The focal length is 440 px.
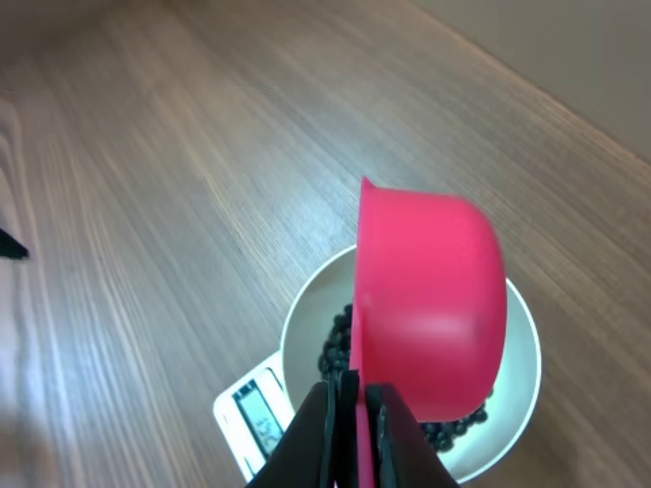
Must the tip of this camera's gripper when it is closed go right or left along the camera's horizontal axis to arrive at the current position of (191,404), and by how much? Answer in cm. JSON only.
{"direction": "left", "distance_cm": 12.6}

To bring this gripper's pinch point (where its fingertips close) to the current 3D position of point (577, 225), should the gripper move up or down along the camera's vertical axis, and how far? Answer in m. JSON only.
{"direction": "up", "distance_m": 0.052}

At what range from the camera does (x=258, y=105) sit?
22.51 inches

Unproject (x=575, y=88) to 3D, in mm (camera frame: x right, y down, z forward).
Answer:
(268, -166, 449)

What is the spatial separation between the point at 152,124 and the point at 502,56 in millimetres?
454

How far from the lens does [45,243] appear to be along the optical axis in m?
0.534

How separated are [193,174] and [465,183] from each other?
31.6 centimetres

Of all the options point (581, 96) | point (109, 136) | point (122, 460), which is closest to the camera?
point (122, 460)

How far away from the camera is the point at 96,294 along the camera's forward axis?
483mm

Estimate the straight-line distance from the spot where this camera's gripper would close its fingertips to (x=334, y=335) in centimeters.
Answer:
25.3

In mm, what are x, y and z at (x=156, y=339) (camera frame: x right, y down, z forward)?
(-164, 94, 442)

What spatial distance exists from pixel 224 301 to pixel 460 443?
0.256 metres

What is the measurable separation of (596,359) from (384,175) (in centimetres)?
26.7

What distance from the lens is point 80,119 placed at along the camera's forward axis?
0.631m

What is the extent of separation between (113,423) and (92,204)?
267 millimetres

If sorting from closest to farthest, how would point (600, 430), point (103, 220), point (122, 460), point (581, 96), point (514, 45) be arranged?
point (600, 430)
point (122, 460)
point (581, 96)
point (514, 45)
point (103, 220)

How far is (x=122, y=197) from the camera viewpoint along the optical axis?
1.782 ft

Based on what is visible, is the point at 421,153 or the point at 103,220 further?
the point at 103,220

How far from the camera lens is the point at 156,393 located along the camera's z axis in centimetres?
41.5

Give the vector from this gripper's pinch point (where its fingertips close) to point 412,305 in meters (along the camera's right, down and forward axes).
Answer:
(0.019, -0.016, 0.034)

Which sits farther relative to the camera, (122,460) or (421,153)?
(421,153)

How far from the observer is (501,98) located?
49.5 cm

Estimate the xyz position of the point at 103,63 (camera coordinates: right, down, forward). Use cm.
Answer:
(-33.4, -27.4, 68.4)

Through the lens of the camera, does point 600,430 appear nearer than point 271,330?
Yes

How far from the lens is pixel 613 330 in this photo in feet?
1.158

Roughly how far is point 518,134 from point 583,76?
8.3 centimetres

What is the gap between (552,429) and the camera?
1.082ft
